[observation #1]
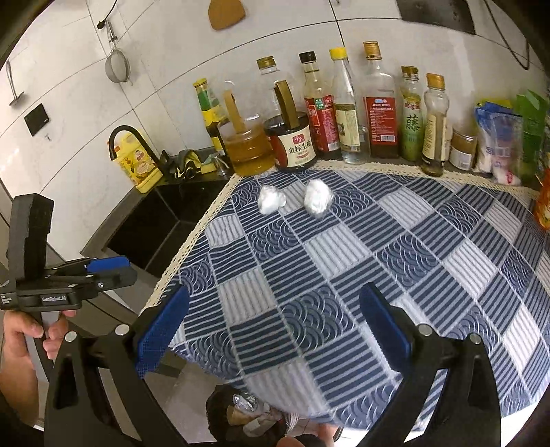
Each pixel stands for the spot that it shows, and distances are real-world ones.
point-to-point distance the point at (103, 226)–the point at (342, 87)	84.2 centimetres
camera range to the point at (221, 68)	41.5 centimetres
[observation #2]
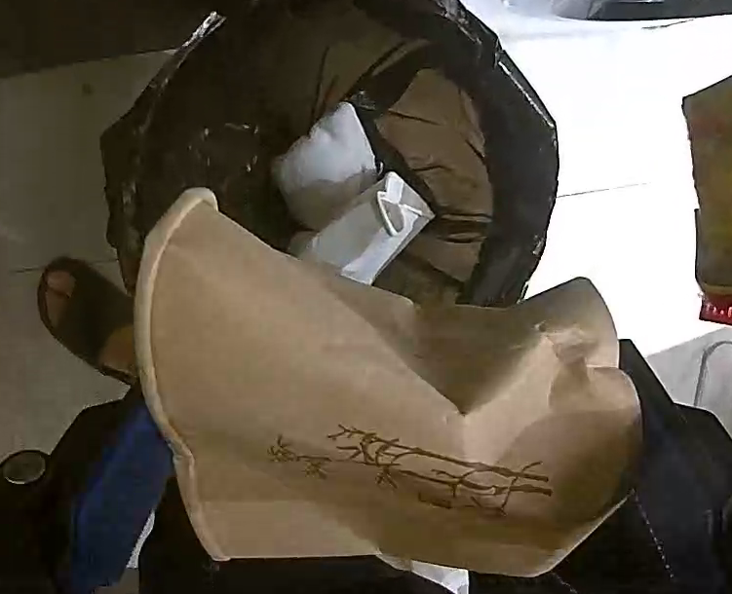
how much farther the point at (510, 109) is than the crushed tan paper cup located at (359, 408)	24.7 centimetres
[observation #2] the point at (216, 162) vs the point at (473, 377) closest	the point at (473, 377)
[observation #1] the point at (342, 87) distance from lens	30.7 centimetres
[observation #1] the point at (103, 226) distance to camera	59.5 centimetres
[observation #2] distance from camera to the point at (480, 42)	30.3 centimetres
